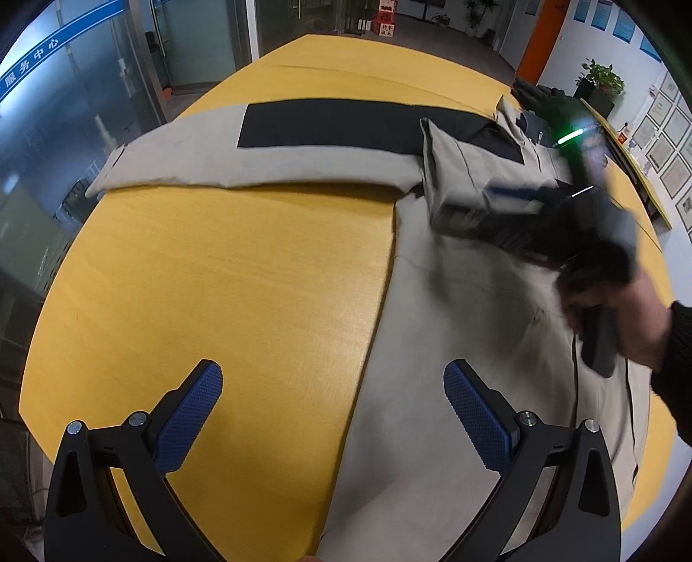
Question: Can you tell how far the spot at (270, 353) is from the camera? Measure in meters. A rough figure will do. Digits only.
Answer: 0.19

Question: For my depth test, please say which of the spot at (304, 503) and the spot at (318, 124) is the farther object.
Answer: spot at (318, 124)

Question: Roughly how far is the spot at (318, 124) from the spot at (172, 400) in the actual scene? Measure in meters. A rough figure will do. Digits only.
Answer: 0.34

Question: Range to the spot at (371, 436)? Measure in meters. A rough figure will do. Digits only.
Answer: 0.16

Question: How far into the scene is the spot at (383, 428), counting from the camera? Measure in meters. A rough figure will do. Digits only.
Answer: 0.16

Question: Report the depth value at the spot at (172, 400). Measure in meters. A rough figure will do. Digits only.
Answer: 0.07

